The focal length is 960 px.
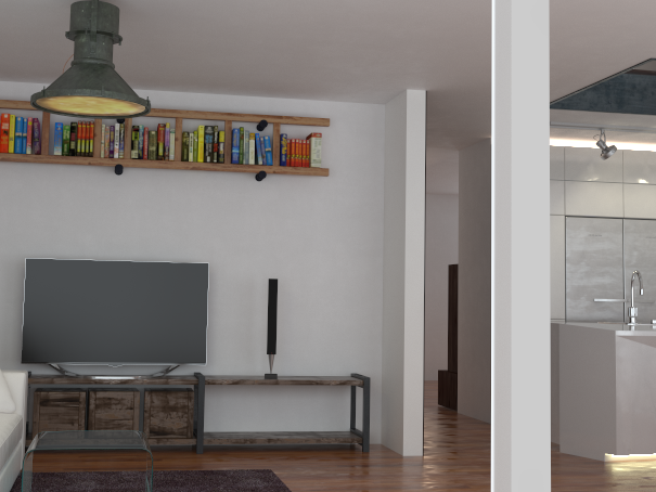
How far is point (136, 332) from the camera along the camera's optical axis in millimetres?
6525

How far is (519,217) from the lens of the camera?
2032 mm

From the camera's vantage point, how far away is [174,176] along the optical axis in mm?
6828

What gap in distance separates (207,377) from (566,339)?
253cm

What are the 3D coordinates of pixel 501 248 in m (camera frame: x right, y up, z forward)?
(0.37, -0.01, 2.07)

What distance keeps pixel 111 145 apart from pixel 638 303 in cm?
489

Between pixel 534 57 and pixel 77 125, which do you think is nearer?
pixel 534 57

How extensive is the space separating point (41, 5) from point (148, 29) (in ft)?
2.06

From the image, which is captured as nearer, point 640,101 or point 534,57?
point 534,57

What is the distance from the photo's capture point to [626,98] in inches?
290

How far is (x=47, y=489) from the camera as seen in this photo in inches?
196

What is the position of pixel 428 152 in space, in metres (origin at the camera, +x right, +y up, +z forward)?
(0.99, 0.92, 9.47)

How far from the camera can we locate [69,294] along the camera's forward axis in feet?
21.1

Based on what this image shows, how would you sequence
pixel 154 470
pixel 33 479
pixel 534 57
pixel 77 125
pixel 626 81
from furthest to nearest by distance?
pixel 626 81
pixel 77 125
pixel 154 470
pixel 33 479
pixel 534 57

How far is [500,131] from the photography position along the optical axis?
6.87 feet

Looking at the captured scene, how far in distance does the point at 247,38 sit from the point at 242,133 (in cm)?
141

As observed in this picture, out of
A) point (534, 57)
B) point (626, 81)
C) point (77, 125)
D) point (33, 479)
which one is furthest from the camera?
point (626, 81)

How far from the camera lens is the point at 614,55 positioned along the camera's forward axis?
18.7 ft

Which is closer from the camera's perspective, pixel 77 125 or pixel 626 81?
pixel 77 125

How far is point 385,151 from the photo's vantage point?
23.5 feet

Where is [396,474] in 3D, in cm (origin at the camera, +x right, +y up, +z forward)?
(41, -137, 584)

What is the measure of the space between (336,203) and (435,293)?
6221 millimetres

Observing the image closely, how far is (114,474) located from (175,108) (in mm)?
2666
